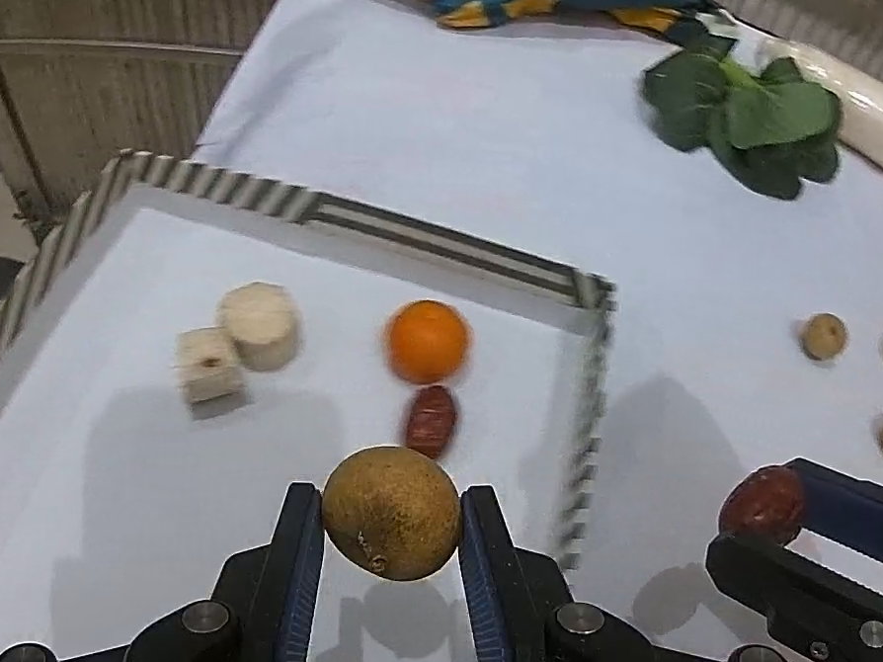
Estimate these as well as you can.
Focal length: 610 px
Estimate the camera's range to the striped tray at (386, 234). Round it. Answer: ~0.25m
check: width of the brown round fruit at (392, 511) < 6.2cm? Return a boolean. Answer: true
